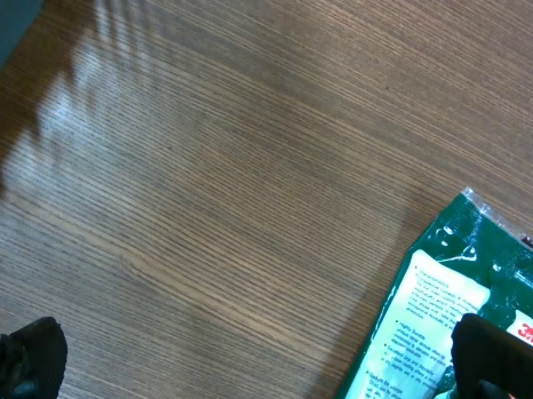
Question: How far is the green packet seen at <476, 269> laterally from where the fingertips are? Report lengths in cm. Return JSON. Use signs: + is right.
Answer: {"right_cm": 13.4}

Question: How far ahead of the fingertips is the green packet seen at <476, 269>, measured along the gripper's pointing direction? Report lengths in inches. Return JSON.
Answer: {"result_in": 4.6}

